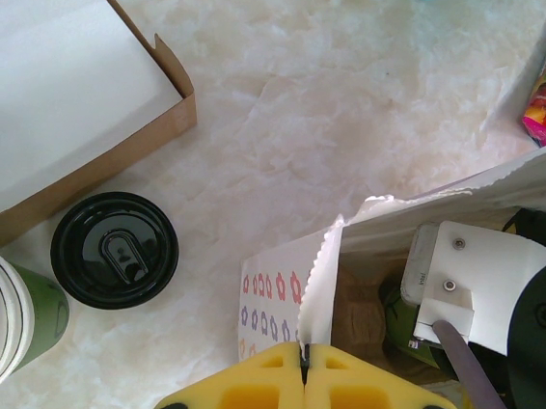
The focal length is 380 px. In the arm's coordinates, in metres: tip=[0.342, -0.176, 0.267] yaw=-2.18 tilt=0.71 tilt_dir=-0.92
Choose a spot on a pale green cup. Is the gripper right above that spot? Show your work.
Pale green cup: at (25, 324)
Spot straight below the gripper: (232, 324)
Offset right in the image ≈ -0.120 m
Offset up in the image ≈ 0.004 m
Image right, in the arm's axes = (cos(yaw), sin(yaw)) = (cos(-2.18), sin(-2.18)) = (-0.572, -0.820)
Image up, in the arm's axes = (-sin(yaw), cos(yaw)) = (0.820, -0.572)
Move = offset right * image right + offset up * image up = -0.120 * (-0.572, -0.820) + 0.004 * (0.820, -0.572) = (0.072, 0.096) m
Goal = tip + move = (0.342, -0.176) + (0.072, 0.096) = (0.414, -0.080) m
Distance to move = sqrt(0.072^2 + 0.096^2) = 0.120 m
Lined up (within 0.02 m)? 0.120 >= 0.02, so no
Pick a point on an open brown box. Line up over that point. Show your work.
Open brown box: at (87, 107)
Spot straight below the gripper: (232, 324)
Offset right in the image ≈ -0.130 m
Offset up in the image ≈ 0.175 m
Image right, in the arm's axes = (cos(yaw), sin(yaw)) = (cos(-2.18), sin(-2.18)) = (-0.572, -0.820)
Image up, in the arm's axes = (-sin(yaw), cos(yaw)) = (0.820, -0.572)
Move = offset right * image right + offset up * image up = -0.130 * (-0.572, -0.820) + 0.175 * (0.820, -0.572) = (0.218, 0.007) m
Goal = tip + move = (0.342, -0.176) + (0.218, 0.007) = (0.560, -0.169) m
Distance to move = sqrt(0.218^2 + 0.007^2) = 0.218 m
Lined up already (within 0.02 m)? 0.218 >= 0.02, so no
